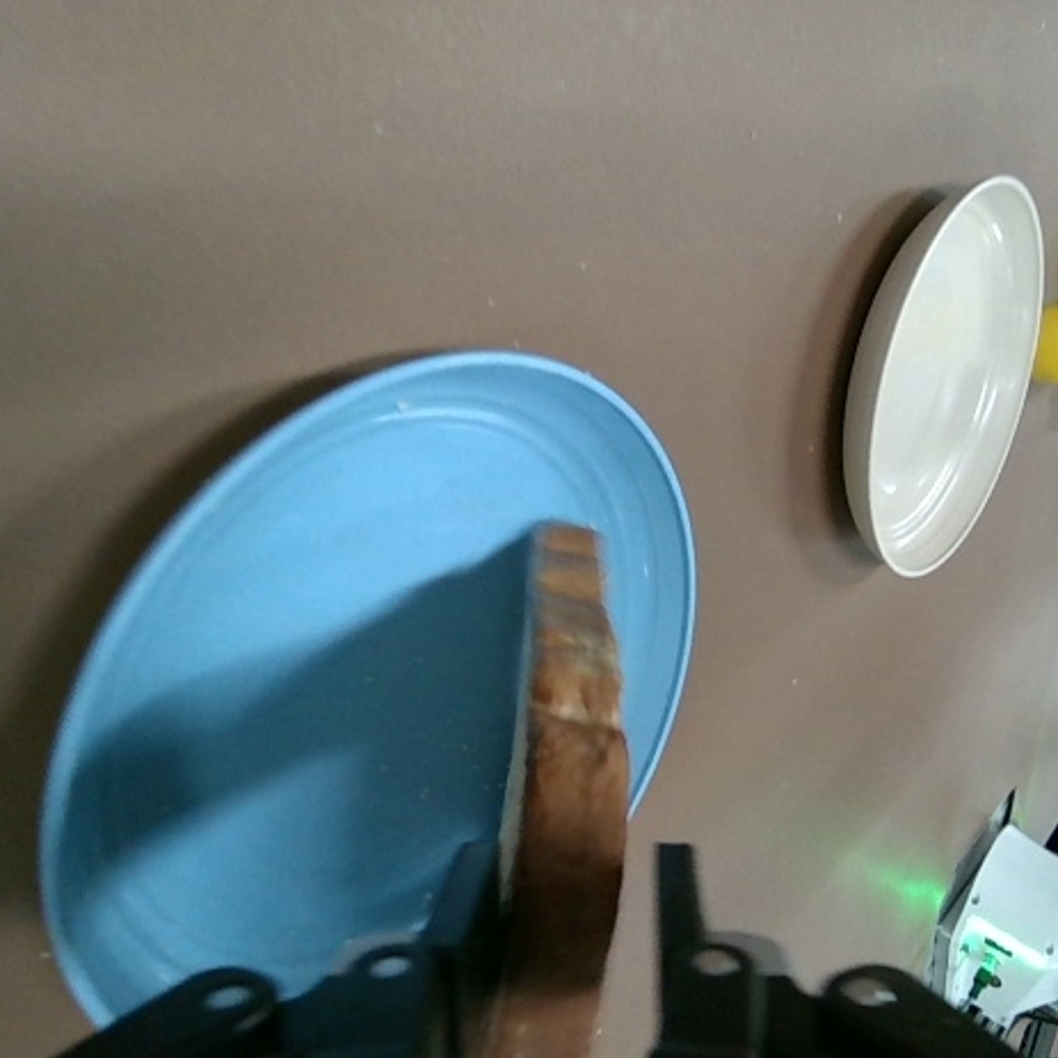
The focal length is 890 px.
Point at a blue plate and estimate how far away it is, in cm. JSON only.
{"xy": [284, 748], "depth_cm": 21.5}
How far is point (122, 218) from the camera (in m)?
0.16
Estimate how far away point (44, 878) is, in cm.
16.4
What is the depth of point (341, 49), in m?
0.19
